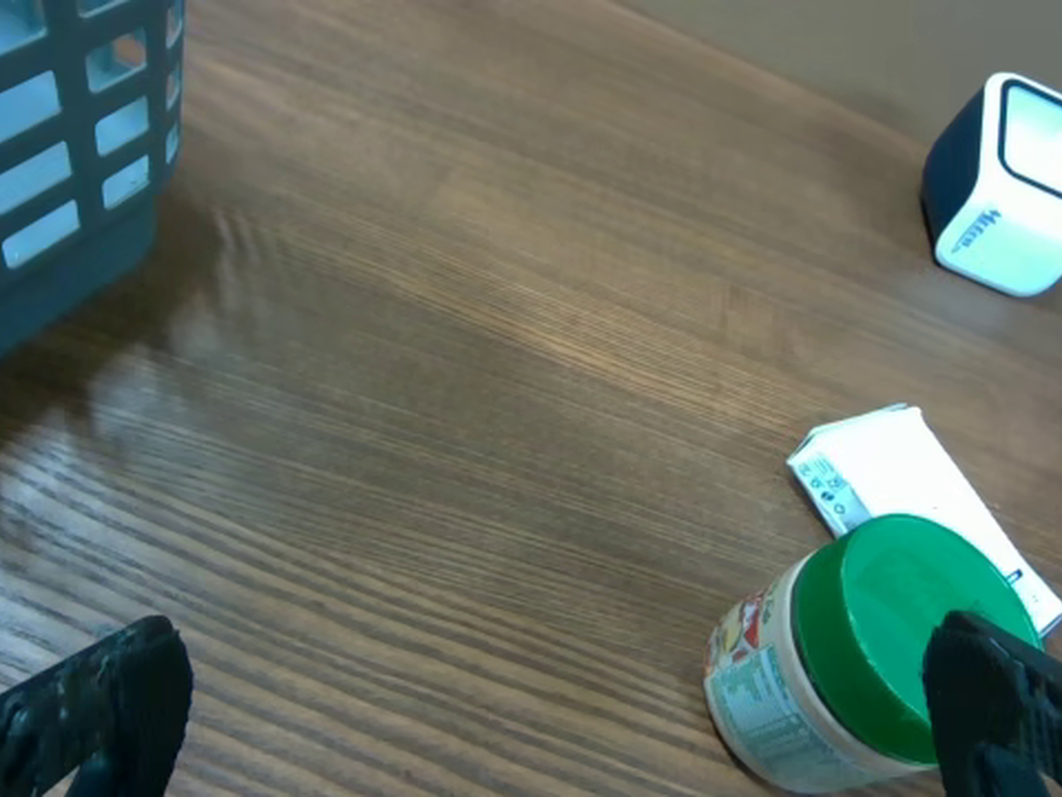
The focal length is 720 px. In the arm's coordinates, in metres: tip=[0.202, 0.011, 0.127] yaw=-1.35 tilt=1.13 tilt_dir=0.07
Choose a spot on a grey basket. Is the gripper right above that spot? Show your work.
Grey basket: at (16, 91)
Where the gripper would land: below the picture
Offset right in the picture: about -0.129 m
Offset up in the picture: about 0.134 m
Picture right, in the arm's axes = (cos(yaw), sin(yaw)) = (cos(-1.35), sin(-1.35)) = (0.219, -0.976)
Picture up, in the arm's axes = (-sin(yaw), cos(yaw)) = (0.976, 0.219)
Move = offset right * picture right + offset up * picture up = -0.129 * (0.219, -0.976) + 0.134 * (0.976, 0.219) = (0.103, 0.155) m
Goal = tip + move = (0.202, 0.011) + (0.103, 0.155) = (0.305, 0.166) m
Distance to move = sqrt(0.103^2 + 0.155^2) = 0.186 m
Lined up (within 0.02 m)? 0.186 >= 0.02, so no
